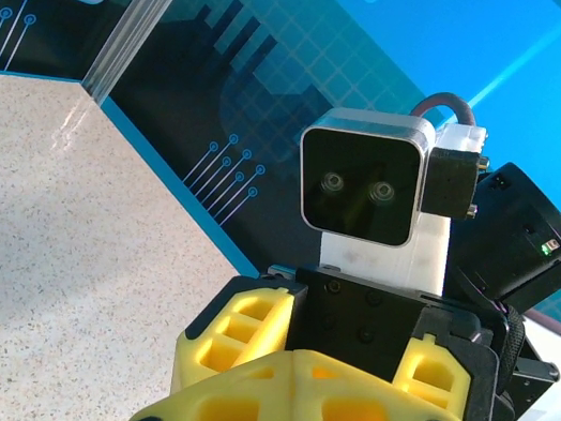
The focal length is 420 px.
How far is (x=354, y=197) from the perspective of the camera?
0.152 meters

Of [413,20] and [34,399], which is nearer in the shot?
[34,399]

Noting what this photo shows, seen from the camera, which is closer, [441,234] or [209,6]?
[441,234]

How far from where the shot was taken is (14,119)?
1.933 feet

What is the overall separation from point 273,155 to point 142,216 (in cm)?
24.2

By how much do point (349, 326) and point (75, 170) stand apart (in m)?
0.558

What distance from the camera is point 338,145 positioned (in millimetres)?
144

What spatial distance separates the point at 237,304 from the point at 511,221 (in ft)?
0.480

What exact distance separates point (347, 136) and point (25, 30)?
2.242 feet

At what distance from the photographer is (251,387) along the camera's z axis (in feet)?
0.236

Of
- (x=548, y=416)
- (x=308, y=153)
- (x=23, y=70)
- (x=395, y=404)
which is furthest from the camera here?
(x=23, y=70)

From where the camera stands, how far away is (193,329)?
134 mm

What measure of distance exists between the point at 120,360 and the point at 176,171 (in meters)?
0.432

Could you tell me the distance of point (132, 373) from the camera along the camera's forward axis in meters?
0.450

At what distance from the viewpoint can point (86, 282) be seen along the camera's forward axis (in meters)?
0.488

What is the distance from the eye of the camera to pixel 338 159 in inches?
5.80

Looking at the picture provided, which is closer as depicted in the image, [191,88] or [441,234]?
[441,234]

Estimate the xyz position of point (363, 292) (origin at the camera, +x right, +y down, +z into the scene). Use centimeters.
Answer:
(3.2, 3.2, 15.8)

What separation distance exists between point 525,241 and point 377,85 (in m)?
0.491

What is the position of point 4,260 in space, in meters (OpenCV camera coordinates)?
(-0.289, 0.053, 0.436)

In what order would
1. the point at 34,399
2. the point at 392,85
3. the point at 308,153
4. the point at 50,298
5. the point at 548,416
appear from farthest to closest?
the point at 392,85 > the point at 50,298 > the point at 34,399 > the point at 548,416 > the point at 308,153

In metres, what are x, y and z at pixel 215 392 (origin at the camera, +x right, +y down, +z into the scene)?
(-0.011, 0.031, 0.070)

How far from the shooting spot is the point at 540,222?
0.202 m
